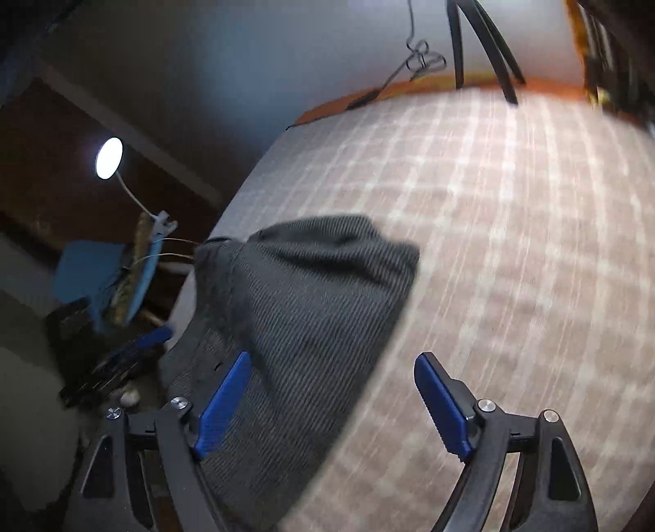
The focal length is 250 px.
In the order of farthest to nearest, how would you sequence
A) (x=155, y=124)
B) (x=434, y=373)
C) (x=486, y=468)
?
(x=155, y=124), (x=434, y=373), (x=486, y=468)

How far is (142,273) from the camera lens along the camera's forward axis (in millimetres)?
625

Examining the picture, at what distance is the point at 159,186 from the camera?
106.4 centimetres

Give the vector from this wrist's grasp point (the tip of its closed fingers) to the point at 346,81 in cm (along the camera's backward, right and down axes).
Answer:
(-25.3, 3.1, -43.0)

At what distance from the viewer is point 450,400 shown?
74mm

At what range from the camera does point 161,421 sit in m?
0.06

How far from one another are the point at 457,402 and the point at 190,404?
0.298 feet

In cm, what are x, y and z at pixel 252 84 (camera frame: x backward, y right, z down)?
(-49.0, -20.4, -51.7)

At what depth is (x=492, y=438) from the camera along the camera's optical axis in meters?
0.05

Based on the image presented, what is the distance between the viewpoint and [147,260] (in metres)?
0.64

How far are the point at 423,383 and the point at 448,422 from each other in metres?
0.03

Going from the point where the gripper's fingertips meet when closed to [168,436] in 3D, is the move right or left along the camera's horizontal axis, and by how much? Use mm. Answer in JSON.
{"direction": "left", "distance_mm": 47}

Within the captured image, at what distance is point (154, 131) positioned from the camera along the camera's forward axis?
88.5 cm

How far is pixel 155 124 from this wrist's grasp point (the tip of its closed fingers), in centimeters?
137.6

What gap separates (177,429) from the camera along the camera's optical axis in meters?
0.06

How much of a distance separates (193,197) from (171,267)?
2.303 feet

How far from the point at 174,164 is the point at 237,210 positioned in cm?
105.4

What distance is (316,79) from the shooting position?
40.6 cm

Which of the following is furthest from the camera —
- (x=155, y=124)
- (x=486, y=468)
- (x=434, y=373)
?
(x=155, y=124)

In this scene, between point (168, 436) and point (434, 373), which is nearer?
point (168, 436)

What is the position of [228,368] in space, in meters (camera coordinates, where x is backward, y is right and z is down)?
(-0.097, -0.043, 0.037)

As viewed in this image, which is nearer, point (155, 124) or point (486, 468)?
point (486, 468)

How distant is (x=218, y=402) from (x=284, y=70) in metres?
0.61

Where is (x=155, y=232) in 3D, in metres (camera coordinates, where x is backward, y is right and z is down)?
(-0.669, -0.572, -0.157)

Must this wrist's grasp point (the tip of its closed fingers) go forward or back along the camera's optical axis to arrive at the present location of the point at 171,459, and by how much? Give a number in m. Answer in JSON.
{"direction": "back", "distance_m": 0.086}

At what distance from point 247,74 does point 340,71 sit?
28.5cm

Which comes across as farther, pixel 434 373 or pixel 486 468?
pixel 434 373
